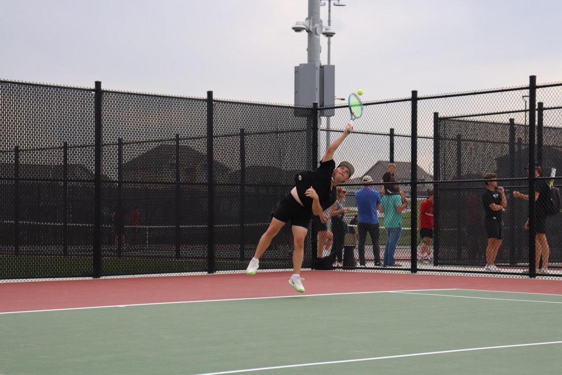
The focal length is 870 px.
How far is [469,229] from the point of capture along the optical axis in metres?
15.7

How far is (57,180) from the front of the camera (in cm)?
1238

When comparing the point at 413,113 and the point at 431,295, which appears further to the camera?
the point at 413,113

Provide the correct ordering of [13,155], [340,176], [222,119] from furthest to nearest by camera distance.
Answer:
[222,119], [13,155], [340,176]

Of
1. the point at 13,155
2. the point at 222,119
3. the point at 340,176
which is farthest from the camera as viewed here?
the point at 222,119

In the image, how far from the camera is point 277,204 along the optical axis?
14.8m

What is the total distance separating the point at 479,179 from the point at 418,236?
10.1 m

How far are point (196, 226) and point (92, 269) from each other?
6.10ft

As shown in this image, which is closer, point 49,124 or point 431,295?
point 431,295

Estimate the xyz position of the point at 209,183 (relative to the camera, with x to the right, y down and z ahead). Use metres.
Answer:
(-1.17, -0.07, 14.07)

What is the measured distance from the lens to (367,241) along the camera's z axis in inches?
981

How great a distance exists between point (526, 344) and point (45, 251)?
26.4 ft

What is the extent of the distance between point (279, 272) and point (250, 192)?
1.49 m

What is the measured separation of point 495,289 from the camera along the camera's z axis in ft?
37.2

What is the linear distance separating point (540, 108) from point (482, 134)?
2.98m

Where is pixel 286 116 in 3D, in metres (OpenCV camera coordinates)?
(0.09, -1.24, 15.09)

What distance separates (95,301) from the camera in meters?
9.49

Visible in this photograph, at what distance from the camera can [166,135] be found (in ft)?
44.1

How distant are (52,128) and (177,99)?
85.9 inches

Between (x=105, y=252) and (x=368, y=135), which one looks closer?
(x=105, y=252)

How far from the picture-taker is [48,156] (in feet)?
40.1

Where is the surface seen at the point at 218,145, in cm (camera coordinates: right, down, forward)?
(-102, -69, 1415)

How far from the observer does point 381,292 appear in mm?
10586
